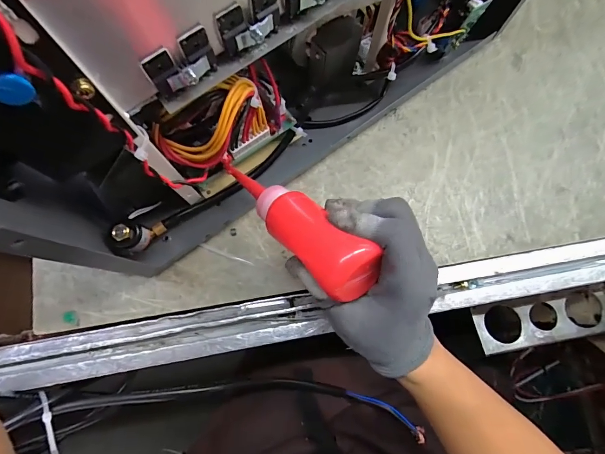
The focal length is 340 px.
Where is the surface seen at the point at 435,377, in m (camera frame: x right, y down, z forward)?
(0.097, 0.109, 0.248)

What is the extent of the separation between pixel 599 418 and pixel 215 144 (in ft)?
2.76

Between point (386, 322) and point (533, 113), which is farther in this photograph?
point (533, 113)

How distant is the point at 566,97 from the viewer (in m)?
0.36

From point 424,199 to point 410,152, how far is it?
5.2 cm

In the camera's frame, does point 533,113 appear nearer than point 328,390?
Yes

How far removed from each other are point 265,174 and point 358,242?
6.19 inches

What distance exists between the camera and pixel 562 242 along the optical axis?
0.33m

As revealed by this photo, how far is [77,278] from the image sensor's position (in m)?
0.31

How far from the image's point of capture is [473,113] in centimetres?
35.8

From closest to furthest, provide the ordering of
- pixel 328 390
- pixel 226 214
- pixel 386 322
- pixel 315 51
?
1. pixel 386 322
2. pixel 315 51
3. pixel 226 214
4. pixel 328 390

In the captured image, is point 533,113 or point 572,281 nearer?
point 572,281

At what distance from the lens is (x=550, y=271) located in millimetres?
332

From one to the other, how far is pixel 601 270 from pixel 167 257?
1.355ft

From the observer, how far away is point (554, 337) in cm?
36.1

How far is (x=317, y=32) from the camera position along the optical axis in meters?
0.29

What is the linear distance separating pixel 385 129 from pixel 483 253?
0.511ft

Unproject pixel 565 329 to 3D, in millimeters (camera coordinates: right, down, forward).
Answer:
(282, 109, 364)

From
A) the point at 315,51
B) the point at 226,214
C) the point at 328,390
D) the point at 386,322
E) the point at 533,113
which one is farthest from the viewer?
the point at 328,390

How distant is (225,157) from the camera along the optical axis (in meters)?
0.30

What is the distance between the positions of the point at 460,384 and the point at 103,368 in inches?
11.66

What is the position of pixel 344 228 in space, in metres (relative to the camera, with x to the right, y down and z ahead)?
(0.026, 0.001, 0.211)

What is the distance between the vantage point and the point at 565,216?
337 mm
